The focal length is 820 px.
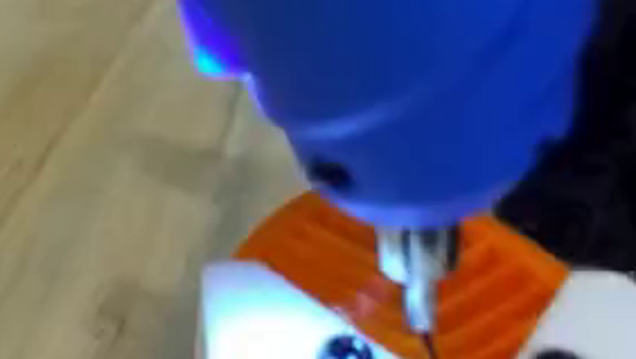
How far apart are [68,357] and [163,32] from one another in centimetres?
29.2

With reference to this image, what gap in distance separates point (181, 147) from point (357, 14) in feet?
1.275

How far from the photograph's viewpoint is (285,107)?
0.325ft

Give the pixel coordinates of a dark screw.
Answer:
(350, 357)

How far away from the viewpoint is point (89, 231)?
1.305ft

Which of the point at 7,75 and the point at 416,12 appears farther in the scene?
the point at 7,75

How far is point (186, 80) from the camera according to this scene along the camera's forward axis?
1.720 feet

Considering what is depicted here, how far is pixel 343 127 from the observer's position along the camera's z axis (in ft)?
0.317

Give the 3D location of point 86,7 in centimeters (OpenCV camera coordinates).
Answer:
(-16.7, -12.5, 57.7)

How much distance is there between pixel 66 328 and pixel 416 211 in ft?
0.906

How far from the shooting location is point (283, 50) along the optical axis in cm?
9.3

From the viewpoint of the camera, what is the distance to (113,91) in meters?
0.499

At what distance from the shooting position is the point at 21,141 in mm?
441

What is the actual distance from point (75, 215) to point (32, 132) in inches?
3.00

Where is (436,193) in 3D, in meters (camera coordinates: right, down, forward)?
(0.014, 0.002, 0.104)

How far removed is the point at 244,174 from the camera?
45.7cm

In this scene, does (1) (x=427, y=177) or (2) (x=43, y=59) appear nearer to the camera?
(1) (x=427, y=177)
